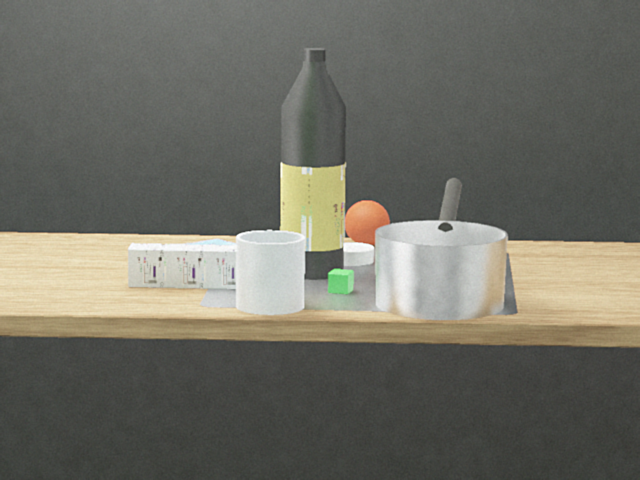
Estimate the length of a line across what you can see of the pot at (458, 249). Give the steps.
Physical span: about 16.6 cm
Opposite edges: (375, 249), (506, 249)
Span in the image = 506 - 375 = 131 px
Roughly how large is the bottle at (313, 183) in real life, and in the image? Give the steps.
Physical span: about 31.4 cm
Opposite edges: (313, 48), (313, 279)
Span in the image = 279 - 48 = 231 px
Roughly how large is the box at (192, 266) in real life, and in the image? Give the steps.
Physical span: about 14.4 cm
Opposite edges: (128, 265), (236, 267)
Span in the image = sqrt((236 - 128)^2 + (267 - 265)^2) = 108 px
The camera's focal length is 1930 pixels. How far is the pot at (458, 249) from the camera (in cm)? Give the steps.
Depth = focal length * physical span / span in the image = 1930 * 16.6 / 131 = 244.6 cm
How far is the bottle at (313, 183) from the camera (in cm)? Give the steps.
Depth = focal length * physical span / span in the image = 1930 * 31.4 / 231 = 262.3 cm
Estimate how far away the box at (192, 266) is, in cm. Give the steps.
Depth = focal length * physical span / span in the image = 1930 * 14.4 / 108 = 257.3 cm
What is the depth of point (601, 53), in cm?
313.6
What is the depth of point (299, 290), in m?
2.46
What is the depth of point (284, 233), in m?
2.50
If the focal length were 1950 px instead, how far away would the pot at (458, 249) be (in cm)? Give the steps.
Depth = focal length * physical span / span in the image = 1950 * 16.6 / 131 = 247.1 cm
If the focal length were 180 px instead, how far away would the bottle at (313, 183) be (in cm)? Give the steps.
Depth = focal length * physical span / span in the image = 180 * 31.4 / 231 = 24.5 cm
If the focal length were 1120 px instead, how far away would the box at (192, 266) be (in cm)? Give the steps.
Depth = focal length * physical span / span in the image = 1120 * 14.4 / 108 = 149.3 cm
